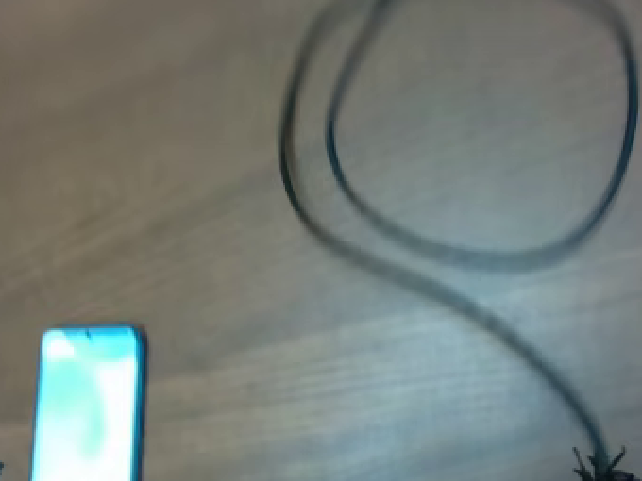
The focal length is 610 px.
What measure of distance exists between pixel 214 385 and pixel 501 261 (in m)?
0.180

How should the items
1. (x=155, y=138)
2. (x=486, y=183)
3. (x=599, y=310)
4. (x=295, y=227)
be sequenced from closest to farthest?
(x=599, y=310) < (x=486, y=183) < (x=295, y=227) < (x=155, y=138)

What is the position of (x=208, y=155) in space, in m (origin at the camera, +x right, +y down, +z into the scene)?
(-0.074, -0.055, 0.403)

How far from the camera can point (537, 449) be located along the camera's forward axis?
0.307 meters

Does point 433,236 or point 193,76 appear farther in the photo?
point 193,76

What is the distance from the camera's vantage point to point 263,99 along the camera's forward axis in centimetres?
40.2

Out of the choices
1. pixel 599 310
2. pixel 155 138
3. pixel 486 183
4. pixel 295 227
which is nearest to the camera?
pixel 599 310

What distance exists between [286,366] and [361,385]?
46 millimetres

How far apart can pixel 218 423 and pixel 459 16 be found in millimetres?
284

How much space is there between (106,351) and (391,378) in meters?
0.177

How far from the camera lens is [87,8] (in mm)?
465

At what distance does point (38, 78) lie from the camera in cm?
46.1

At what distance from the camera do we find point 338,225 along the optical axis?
367mm

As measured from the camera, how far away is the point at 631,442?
296 mm

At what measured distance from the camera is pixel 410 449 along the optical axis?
32.3 cm

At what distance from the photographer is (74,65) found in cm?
45.3

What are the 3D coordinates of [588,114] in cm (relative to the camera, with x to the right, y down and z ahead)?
(14.5, -6.9, 34.4)

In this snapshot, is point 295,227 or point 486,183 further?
point 295,227

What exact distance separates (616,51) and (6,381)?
42.8 cm

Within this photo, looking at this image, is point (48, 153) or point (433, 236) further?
point (48, 153)

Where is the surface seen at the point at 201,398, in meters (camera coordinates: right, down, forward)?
(-0.072, 0.096, 0.361)

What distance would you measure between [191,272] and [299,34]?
6.68 inches

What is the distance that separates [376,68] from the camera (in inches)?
15.19
